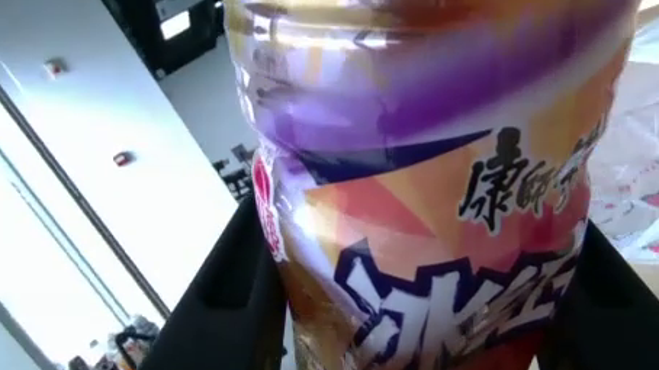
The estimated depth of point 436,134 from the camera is 2.4 inches.
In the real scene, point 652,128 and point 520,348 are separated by 24.9 inches, point to point.
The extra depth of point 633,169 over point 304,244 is 18.6 inches.
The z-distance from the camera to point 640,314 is 2.9 inches.
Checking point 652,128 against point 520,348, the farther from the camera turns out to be point 652,128.
